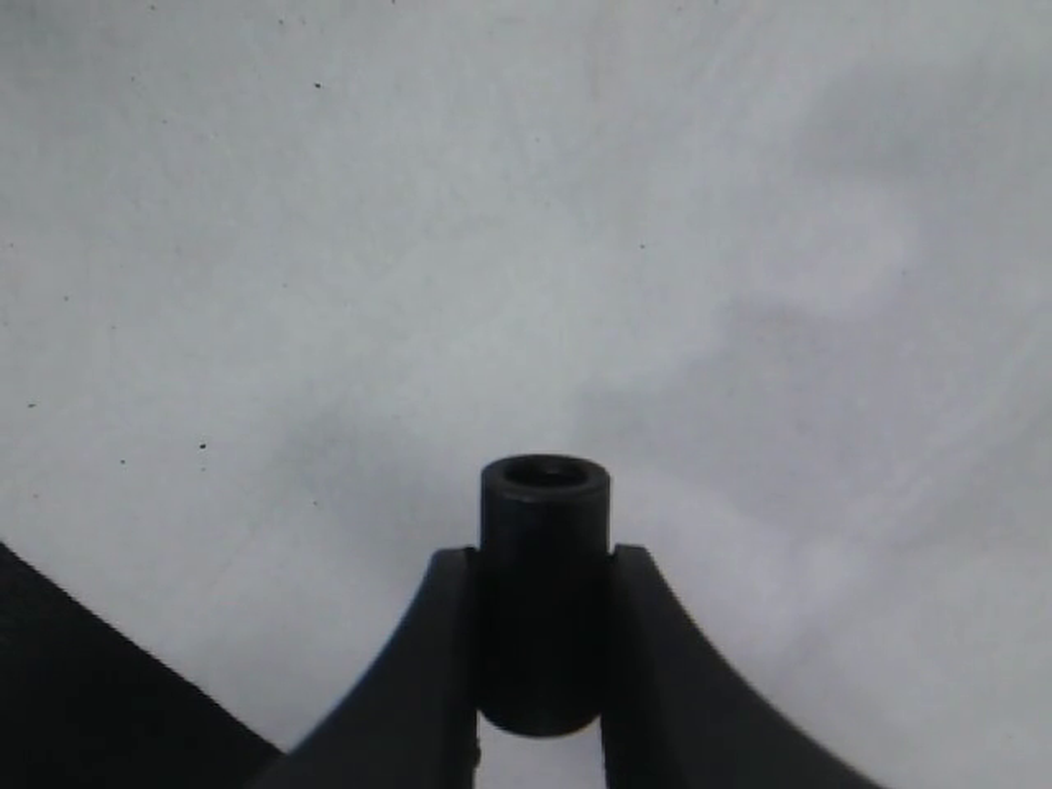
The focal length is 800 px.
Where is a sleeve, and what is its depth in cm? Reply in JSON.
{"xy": [543, 592], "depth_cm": 10.9}
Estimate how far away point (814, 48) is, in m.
0.22
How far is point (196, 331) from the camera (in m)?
0.23
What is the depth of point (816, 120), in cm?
22.2
